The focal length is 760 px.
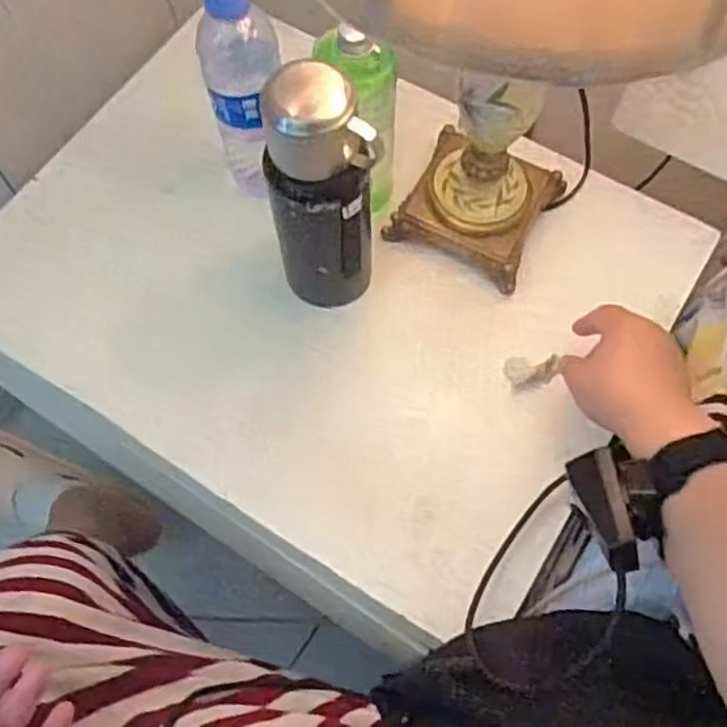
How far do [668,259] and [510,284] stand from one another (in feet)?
0.49

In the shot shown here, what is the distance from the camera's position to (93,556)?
0.68 m

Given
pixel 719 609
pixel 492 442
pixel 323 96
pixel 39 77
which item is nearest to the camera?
pixel 719 609

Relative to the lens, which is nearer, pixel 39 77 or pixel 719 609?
pixel 719 609

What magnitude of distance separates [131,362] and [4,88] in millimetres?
333

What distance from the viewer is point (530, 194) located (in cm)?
66.5

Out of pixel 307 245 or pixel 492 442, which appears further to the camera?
pixel 492 442

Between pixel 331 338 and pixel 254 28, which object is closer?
pixel 254 28

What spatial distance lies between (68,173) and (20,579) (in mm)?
384

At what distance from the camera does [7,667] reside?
420 mm

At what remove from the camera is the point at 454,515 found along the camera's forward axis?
598 millimetres

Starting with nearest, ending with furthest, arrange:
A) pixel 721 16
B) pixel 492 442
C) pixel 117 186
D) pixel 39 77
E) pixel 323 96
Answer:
pixel 721 16 → pixel 323 96 → pixel 492 442 → pixel 117 186 → pixel 39 77

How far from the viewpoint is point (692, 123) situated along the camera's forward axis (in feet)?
2.07

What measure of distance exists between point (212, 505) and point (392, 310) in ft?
0.74

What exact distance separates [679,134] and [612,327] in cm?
21.3

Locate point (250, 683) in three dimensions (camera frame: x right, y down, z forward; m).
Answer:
(-0.085, 0.239, 0.568)

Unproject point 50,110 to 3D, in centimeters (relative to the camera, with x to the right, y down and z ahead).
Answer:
(-35.2, -28.5, 85.5)

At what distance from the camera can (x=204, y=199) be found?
757 mm

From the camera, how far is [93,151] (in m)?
0.74

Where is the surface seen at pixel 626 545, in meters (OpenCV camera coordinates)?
(0.150, 0.104, 0.433)

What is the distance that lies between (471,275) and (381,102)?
0.564ft

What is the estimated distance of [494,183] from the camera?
0.64 meters

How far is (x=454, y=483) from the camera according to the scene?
1.990ft
